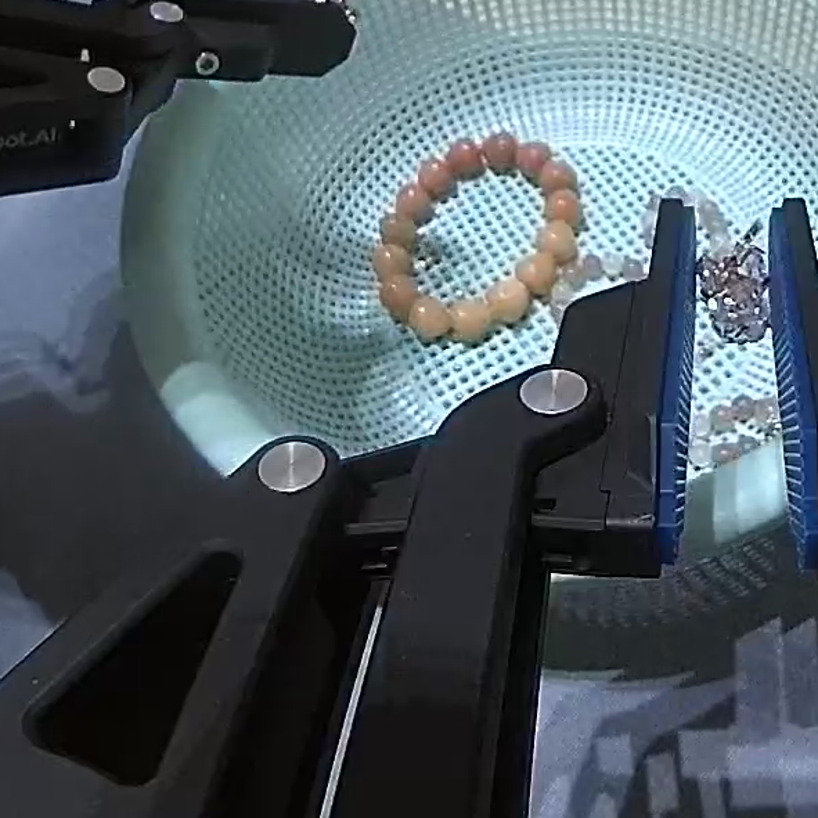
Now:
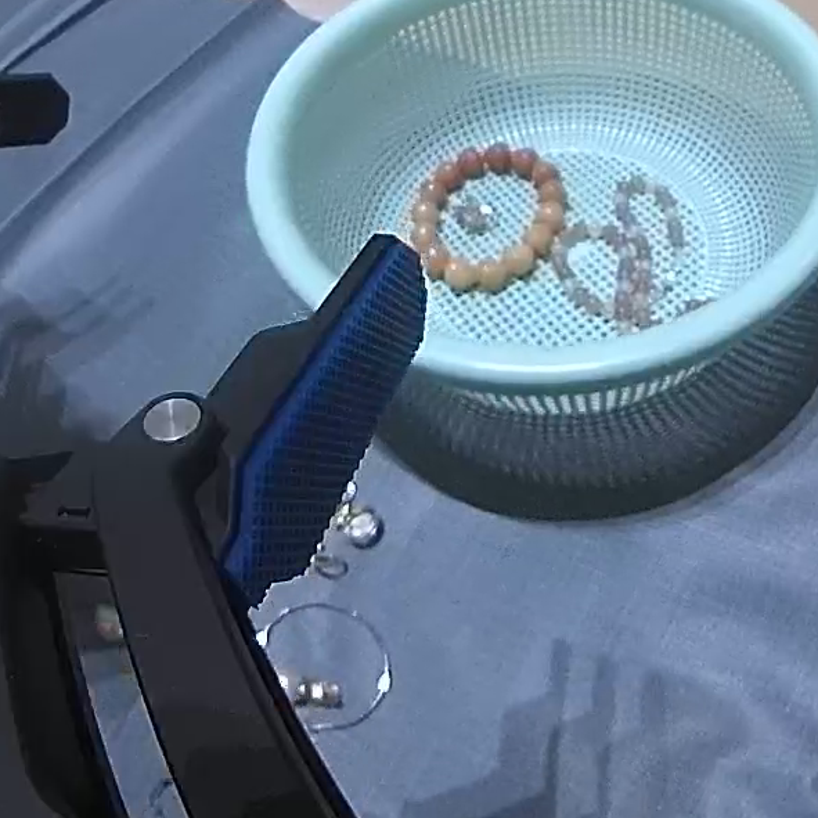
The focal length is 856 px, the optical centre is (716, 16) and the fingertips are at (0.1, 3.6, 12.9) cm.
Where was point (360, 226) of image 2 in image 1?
[315, 242]
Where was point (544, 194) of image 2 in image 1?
[553, 207]
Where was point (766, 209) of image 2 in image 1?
out of view
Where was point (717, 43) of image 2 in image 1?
[792, 10]
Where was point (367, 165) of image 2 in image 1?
[330, 157]
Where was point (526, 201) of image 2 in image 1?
[530, 214]
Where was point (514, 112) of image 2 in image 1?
[525, 90]
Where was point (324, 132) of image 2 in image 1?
[281, 110]
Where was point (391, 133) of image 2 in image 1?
[363, 114]
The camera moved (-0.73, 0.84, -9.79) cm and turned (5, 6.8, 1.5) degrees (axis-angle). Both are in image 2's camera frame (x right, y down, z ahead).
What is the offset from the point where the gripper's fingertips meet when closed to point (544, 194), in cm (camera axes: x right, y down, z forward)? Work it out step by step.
Match in image 1: (553, 207)
Lens distortion: small
With the camera's turn undone = (553, 207) rotated by (-5, -6.8, -1.5) degrees = (446, 300)
Disparity in y = 300 − 194 = 106 px
Pixels from centre = 300 − 16 = 284 px
Depth = (focal length × move down − pixels from centre × move ahead) / disparity = (856 × 0.84 − 284 × (-9.79)) / 106 = (719.04 − (-2780.36)) / 106 = 3499.4 / 106 = 33.0 cm
Right of the camera ≈ -6.8 cm
Down from the camera ≈ 7.1 cm
From the fingertips = (right, down, depth) − fingertips = (-6.8, 7.1, 33.0) − (0.1, 3.6, 12.9) = (-6.9, 3.5, 20.1) cm
If I closed now, would that point be between the fingertips? no
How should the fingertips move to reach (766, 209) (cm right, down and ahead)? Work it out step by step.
Match in image 1: out of view, so can't triangulate
Depth by eye ≈ 33.0 cm
Right of the camera ≈ 1.9 cm
Down from the camera ≈ 7.6 cm
From the fingertips = (right, down, depth) − fingertips = (1.9, 7.6, 33.0) − (0.1, 3.6, 12.9) = (1.8, 4.0, 20.1) cm
If I closed now, would that point be between the fingertips? no
